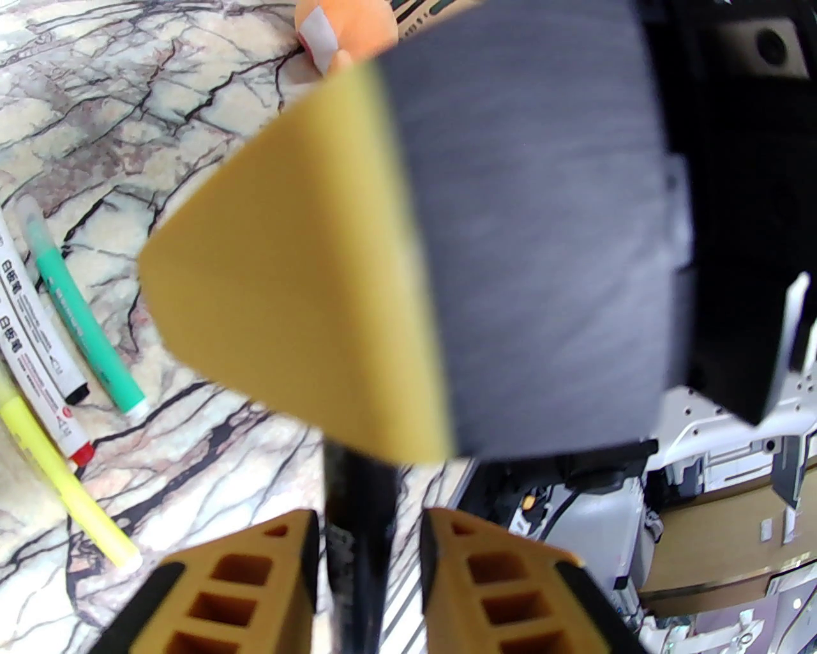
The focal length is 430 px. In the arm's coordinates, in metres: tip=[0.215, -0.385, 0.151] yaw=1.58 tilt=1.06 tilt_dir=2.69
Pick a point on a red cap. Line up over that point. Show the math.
Red cap: at (83, 455)
Going straight down, the gripper lands at: (349, 510)
Gap right in the image ≈ -0.055 m
Gap up in the image ≈ 0.010 m
Image right, in the arm's axes = (cos(yaw), sin(yaw)) = (cos(1.58), sin(1.58)) = (-0.009, 1.000)
Image up, in the arm's axes = (-sin(yaw), cos(yaw)) = (-1.000, -0.009)
Move = gap right * image right + gap up * image up = -0.055 * (-0.009, 1.000) + 0.010 * (-1.000, -0.009) = (-0.010, -0.055) m
Goal = tip + move = (0.215, -0.385) + (-0.010, -0.055) = (0.205, -0.440) m
Length of the move = sqrt((-0.010)^2 + (-0.055)^2) = 0.056 m
Already lined up (within 0.02 m)? 0.056 >= 0.02, so no
